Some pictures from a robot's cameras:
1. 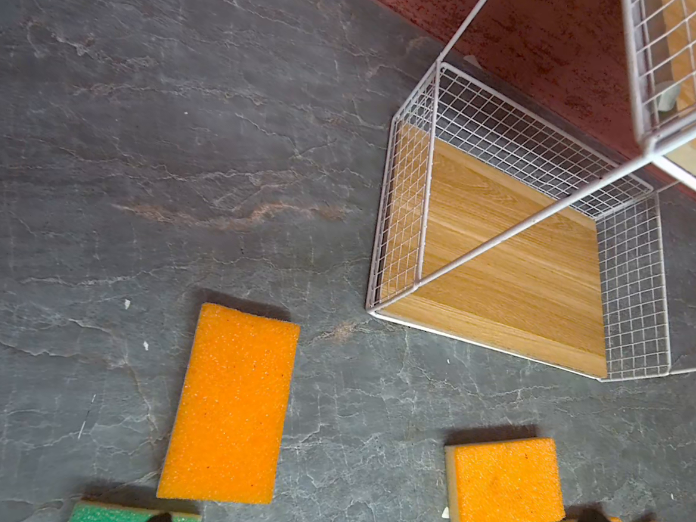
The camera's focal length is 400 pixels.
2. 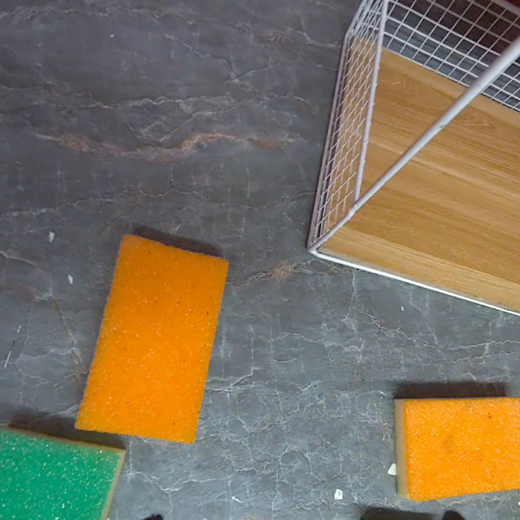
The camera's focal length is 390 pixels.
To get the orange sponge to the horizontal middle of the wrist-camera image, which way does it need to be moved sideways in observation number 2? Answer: right
